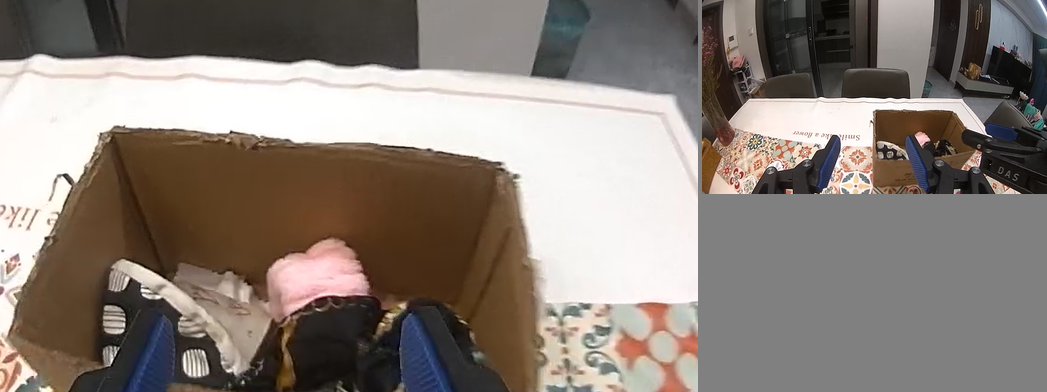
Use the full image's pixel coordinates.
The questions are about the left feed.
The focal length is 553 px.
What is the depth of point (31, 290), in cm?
24.0
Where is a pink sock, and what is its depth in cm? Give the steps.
Location: (318, 275)
Edge pixels: (265, 290), (360, 263)
Apparent size = √((360 − 265)² + (290 − 263)²) = 99 px
True size ≈ 5.8 cm
Distance = focal length × true size ÷ apparent size = 553 × 5.8 ÷ 99 = 32.4 cm
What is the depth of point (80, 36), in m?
1.805
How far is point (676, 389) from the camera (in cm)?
31.9
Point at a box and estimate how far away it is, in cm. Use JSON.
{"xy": [277, 365], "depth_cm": 30.4}
